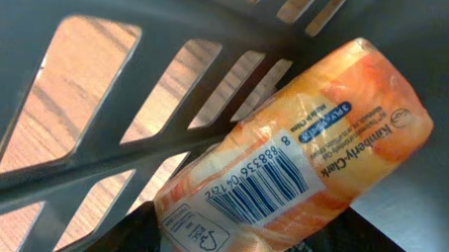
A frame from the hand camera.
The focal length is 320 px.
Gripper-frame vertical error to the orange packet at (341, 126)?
0.038 m up
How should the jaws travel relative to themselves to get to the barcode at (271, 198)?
0.008 m to the right, 0.021 m up, 0.014 m back
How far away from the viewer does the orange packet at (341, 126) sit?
approximately 0.069 m
